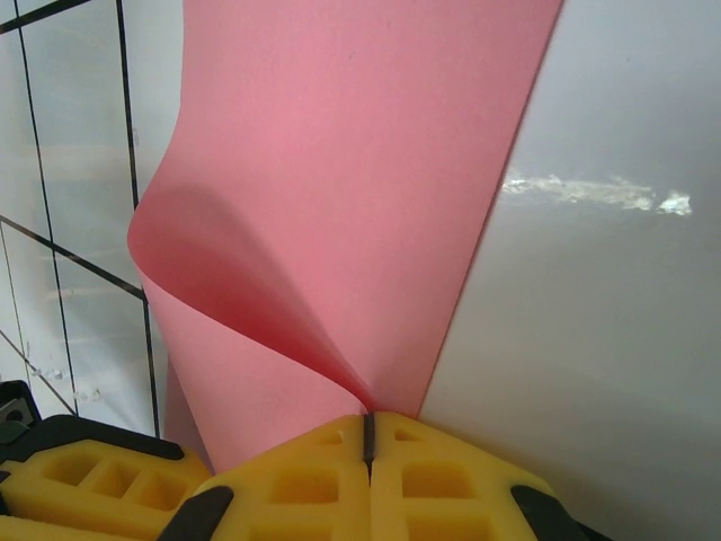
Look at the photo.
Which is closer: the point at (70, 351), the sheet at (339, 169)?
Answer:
The sheet at (339, 169).
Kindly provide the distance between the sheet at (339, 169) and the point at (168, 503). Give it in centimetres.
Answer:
Approx. 9.5 centimetres.
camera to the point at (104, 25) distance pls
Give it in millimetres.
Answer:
Approx. 143 millimetres.
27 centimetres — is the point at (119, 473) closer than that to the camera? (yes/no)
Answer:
Yes.
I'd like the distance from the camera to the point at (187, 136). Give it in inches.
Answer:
Approx. 4.8 inches.
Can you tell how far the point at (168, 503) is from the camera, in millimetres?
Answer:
Approx. 113 millimetres.
